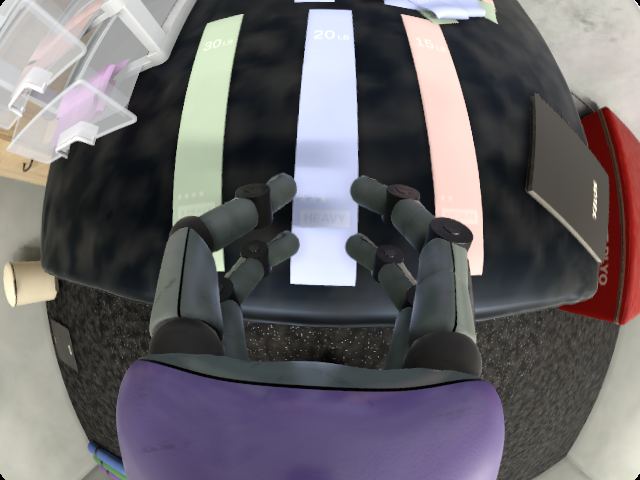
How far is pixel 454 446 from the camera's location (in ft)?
0.07

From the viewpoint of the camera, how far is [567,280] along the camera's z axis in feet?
0.58

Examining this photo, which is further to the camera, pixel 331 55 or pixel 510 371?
pixel 510 371

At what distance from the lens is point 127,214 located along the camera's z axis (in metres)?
0.19

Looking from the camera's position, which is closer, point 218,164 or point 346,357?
point 218,164

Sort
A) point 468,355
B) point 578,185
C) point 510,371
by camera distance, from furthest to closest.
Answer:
1. point 510,371
2. point 578,185
3. point 468,355

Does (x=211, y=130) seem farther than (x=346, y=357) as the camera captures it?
No

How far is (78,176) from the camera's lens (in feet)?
0.63

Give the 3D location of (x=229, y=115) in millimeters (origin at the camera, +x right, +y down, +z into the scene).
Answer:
(-83, -115, 189)

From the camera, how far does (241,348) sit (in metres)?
0.08

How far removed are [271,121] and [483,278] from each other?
0.23m

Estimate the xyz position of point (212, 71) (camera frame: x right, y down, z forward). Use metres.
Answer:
(-0.112, -0.176, 0.189)

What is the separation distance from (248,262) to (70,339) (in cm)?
171.2

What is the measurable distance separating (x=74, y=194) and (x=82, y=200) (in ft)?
0.10

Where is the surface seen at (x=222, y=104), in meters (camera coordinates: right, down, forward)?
(-0.092, -0.127, 0.187)

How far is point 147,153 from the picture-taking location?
190 mm

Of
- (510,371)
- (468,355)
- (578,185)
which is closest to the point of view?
(468,355)

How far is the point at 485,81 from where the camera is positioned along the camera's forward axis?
185 millimetres

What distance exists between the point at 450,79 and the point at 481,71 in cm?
6.2

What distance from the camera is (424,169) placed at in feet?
0.60

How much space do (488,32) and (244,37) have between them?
0.34 meters

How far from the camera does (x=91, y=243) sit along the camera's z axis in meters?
0.19

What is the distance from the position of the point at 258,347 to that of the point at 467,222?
0.80 meters
